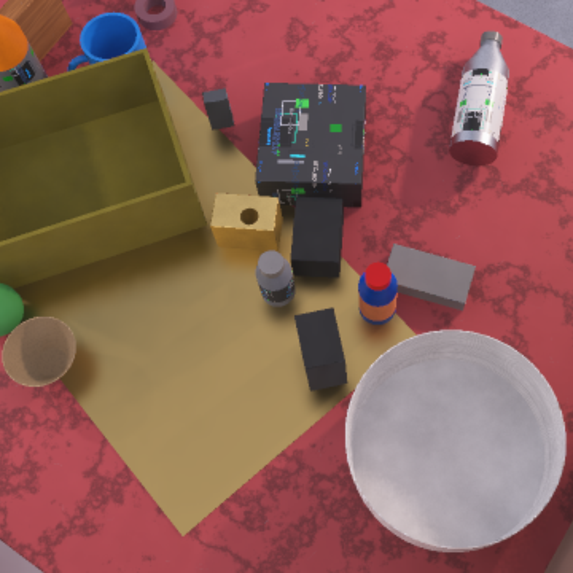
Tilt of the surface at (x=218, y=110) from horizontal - 90 deg
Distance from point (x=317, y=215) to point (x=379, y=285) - 15 cm
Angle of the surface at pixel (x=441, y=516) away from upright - 90 deg
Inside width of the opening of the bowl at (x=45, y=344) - 8 cm
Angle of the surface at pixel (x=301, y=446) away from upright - 89 deg
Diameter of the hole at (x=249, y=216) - 2 cm
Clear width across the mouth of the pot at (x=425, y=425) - 23 cm
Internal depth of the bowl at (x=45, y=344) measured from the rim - 4 cm
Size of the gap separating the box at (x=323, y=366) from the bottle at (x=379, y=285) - 4 cm
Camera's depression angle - 68 deg
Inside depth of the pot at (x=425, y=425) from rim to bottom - 9 cm
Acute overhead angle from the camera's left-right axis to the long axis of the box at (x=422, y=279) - 19 deg
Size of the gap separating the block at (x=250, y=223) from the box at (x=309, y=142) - 2 cm
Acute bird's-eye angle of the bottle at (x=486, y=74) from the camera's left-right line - 78 deg
